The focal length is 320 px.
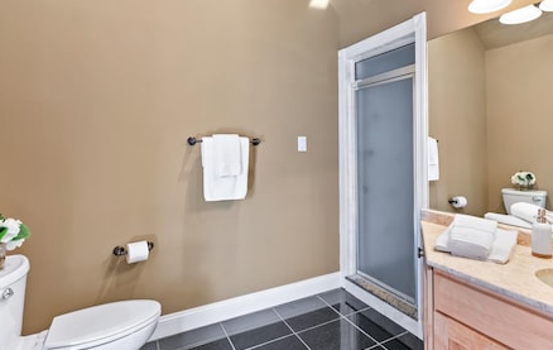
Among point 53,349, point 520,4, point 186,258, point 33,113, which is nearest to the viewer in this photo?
point 520,4

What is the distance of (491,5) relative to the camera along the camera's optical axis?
1388mm

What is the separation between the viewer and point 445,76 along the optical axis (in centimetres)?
176

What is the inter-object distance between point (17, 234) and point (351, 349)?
181 cm

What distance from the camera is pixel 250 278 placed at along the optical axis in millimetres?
2544

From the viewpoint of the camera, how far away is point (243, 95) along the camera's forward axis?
2.42 metres

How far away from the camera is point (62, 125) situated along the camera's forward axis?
6.67ft

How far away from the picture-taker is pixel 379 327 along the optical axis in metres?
2.19

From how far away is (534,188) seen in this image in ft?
4.61

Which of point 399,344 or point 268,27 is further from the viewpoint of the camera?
point 268,27

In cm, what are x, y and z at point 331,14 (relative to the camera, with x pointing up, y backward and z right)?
(138, -265, 48)

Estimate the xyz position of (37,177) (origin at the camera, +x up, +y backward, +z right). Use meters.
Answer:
(0.00, -2.01, -1.28)

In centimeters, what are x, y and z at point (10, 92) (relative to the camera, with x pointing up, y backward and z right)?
(44, -194, -138)

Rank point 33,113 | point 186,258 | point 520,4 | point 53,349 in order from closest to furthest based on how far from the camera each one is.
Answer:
1. point 520,4
2. point 53,349
3. point 33,113
4. point 186,258

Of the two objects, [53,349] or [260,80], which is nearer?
[53,349]

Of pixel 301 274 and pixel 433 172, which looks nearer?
pixel 433 172

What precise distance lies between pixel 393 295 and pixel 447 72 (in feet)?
5.45

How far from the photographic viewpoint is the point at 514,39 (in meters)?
1.42

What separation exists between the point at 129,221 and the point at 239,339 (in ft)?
3.37

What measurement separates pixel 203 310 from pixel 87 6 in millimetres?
2041

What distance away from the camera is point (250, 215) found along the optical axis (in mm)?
2509

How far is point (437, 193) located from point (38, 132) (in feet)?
7.54

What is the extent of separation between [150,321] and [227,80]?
1.55 metres
